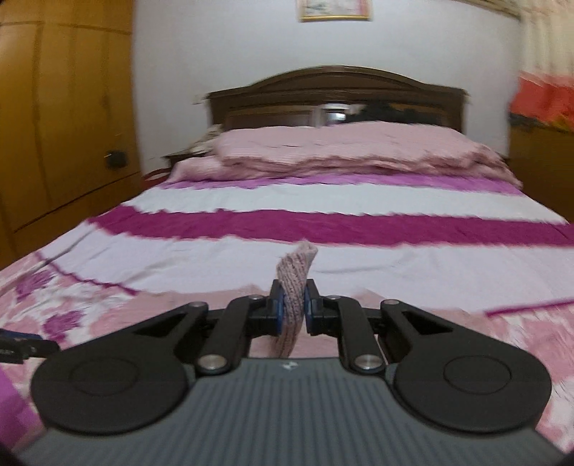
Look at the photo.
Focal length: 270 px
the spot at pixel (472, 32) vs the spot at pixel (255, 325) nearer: the spot at pixel (255, 325)
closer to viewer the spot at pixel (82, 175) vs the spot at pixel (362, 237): the spot at pixel (362, 237)
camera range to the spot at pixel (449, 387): 0.04m
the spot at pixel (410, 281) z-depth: 0.36m
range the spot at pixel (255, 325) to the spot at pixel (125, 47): 3.06m
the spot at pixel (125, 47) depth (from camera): 1.89m
